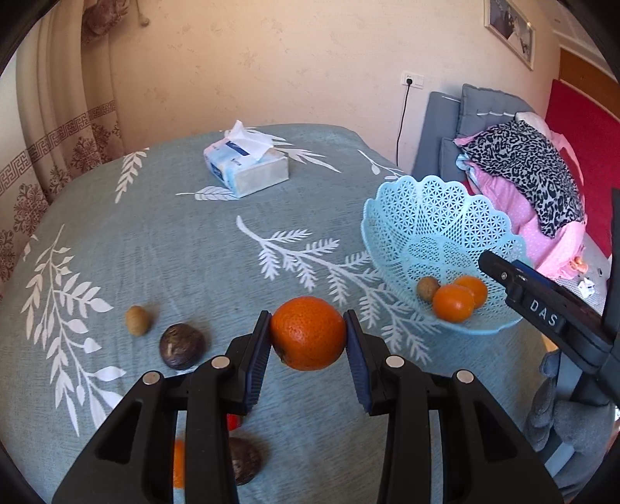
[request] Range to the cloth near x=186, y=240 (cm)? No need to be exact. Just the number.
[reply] 26
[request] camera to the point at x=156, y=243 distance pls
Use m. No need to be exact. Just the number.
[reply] 0.26
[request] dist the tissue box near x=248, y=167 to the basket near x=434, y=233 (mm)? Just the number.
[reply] 266
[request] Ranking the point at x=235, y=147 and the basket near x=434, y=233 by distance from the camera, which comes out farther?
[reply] point at x=235, y=147
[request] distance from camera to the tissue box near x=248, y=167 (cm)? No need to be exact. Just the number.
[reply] 30
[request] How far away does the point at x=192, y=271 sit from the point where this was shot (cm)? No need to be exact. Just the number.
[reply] 24
